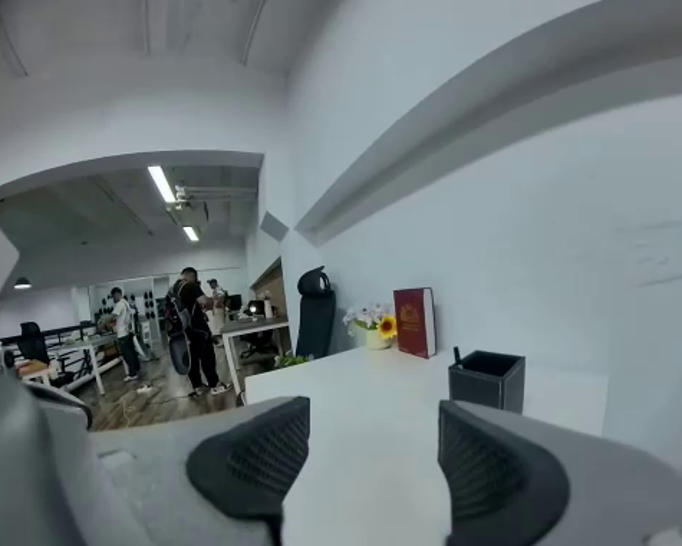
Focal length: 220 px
<question>Pick the farther one: the pen holder near (x=486, y=381) or the small flower pot near (x=374, y=329).</question>
<answer>small flower pot</answer>
<question>If I'm looking through this camera, how far away is the red book near (x=414, y=324) in inches? Number only.</question>
<answer>25.5</answer>
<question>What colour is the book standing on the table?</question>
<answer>The book is dark red.</answer>
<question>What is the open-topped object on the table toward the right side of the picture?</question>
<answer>It's a black, square pen holder with something like a pen sticking out.</answer>
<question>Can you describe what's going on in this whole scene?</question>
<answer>A gripper with two dark, textured fingers reaches over a white table that holds a few items, including a flower pot, a book and a pen holder. On the left, the room opens into a workspace with a wooden-looking floor, desks and chairs. A few people are standing there under bright ceiling lights.</answer>
